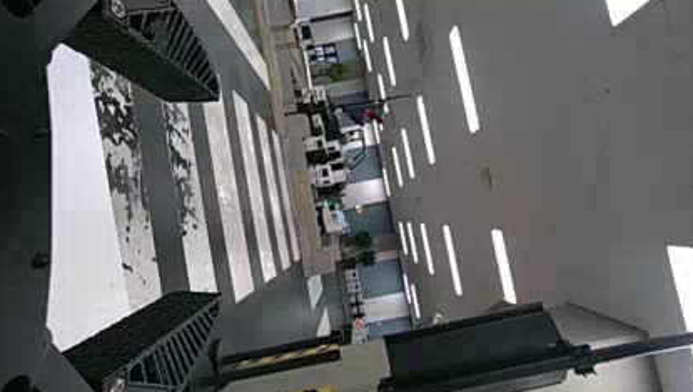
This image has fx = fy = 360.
How far does the surface at (398, 147) lie from the point of view of this shot?
Approx. 9.94 m
Need depth of the surface at (226, 190) from the camera.
Approx. 3.35 m
For this image, determine the depth of the surface at (84, 72).
Approx. 0.62 m
distance camera the surface at (573, 40)
Approx. 2.23 m
When you look at this photo, can you tell me which of the two, the surface at (254, 89) or the surface at (558, 40), is positioned farther away from the camera that took it?
The surface at (254, 89)
Give me the direct distance from the surface at (398, 147) to the surface at (254, 89).
Approx. 5.40 m
How much distance separates the camera from the surface at (461, 135)?
Approx. 4.71 m
